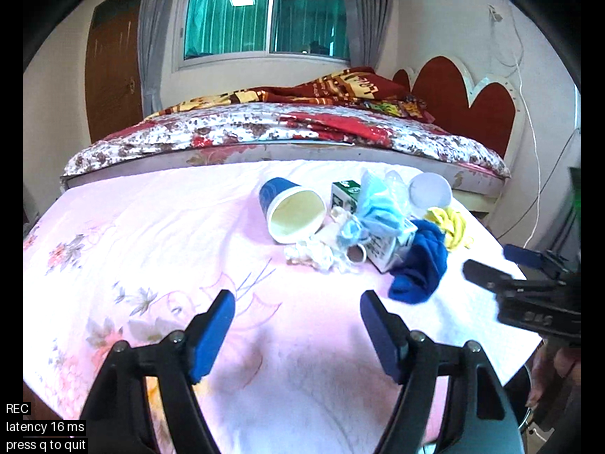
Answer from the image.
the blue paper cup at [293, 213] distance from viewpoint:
10 inches
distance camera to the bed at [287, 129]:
20 inches
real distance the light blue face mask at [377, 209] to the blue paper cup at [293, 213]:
4 inches
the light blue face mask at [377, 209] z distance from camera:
8 inches
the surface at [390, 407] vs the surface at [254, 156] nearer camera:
the surface at [390, 407]
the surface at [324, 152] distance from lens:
21 inches
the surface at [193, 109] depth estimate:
38 inches
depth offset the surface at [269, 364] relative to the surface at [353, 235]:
-2 inches
